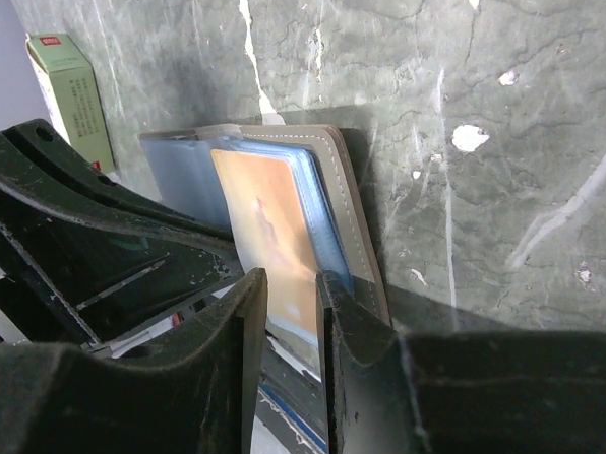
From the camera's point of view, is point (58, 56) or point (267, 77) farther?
point (58, 56)

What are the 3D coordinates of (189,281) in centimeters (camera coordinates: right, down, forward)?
(-5.2, 2.5, 18.3)

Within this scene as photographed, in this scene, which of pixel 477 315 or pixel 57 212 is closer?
pixel 477 315

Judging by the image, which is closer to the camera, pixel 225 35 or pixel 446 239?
pixel 446 239

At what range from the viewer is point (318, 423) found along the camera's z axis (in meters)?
0.234

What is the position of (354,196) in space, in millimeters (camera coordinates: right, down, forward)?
(16, -9, 121)

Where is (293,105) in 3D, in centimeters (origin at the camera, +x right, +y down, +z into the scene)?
(-0.3, -4.1, 13.6)

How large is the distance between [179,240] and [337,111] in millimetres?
93

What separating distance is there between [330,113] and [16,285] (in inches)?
5.78

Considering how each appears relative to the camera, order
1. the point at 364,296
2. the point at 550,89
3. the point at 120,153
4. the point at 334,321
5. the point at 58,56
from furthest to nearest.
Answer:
the point at 120,153, the point at 58,56, the point at 364,296, the point at 334,321, the point at 550,89

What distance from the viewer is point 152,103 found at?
0.243 m

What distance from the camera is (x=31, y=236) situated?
16.3 cm

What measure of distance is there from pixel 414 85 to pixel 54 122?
36.5 centimetres

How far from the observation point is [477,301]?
0.107m

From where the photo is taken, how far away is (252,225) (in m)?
0.166

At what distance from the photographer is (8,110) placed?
0.516m

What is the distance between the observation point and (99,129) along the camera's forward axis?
1.159ft

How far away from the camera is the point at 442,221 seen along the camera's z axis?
10.6cm

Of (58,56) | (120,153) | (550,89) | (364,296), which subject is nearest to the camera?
(550,89)

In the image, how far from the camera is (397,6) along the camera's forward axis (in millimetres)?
91

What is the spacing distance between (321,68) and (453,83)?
44 millimetres

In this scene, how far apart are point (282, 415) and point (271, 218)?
0.567ft

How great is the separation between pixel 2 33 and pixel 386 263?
1.945 feet
